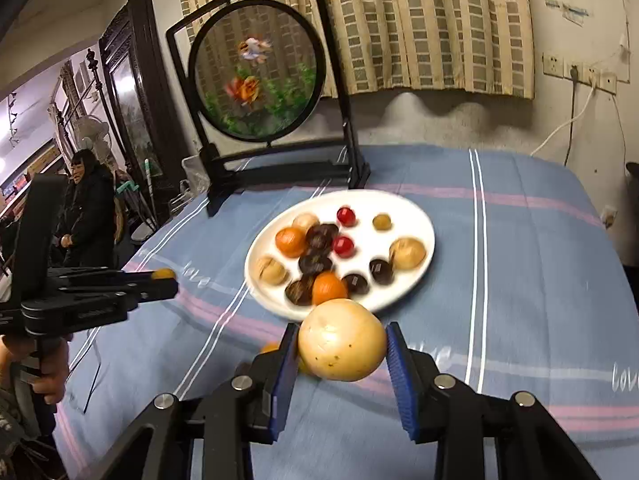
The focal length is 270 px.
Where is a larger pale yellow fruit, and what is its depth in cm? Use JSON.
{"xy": [343, 344], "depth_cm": 10.9}
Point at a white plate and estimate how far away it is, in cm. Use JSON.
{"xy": [415, 219], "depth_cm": 37.4}
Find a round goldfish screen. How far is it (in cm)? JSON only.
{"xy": [255, 77], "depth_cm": 40.4}
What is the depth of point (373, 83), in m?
0.810
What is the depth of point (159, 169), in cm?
136.9
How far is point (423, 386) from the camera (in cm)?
7.6
